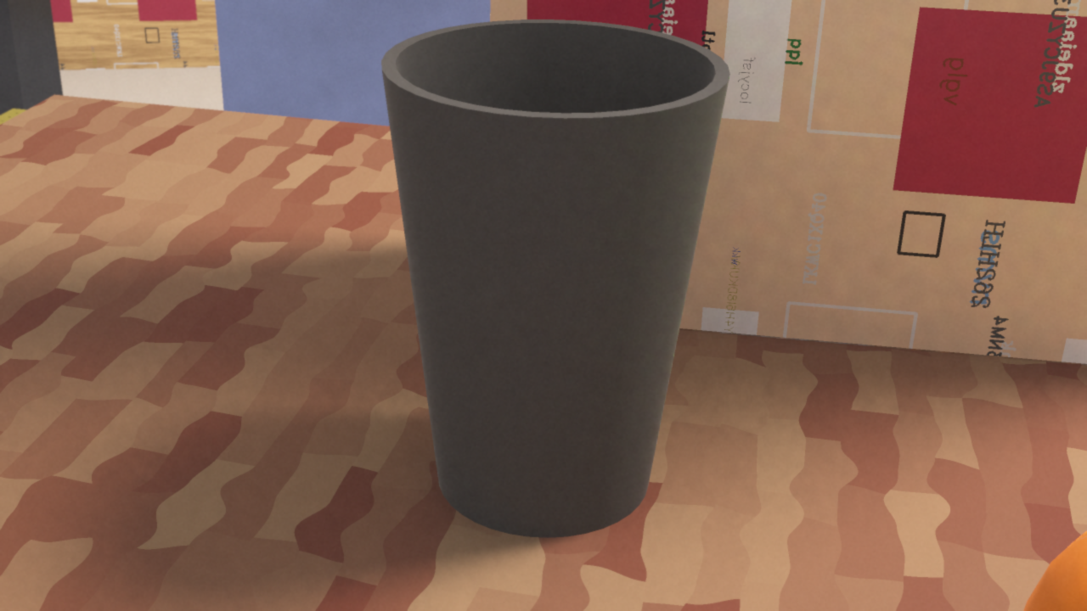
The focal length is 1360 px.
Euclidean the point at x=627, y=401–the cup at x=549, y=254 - 1.7 inches
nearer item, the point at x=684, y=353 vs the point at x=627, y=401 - the point at x=627, y=401
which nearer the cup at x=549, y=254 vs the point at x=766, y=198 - the cup at x=549, y=254
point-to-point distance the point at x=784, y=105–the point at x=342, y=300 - 5.7 inches
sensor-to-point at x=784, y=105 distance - 14.6 inches
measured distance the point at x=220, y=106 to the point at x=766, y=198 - 106.6 inches
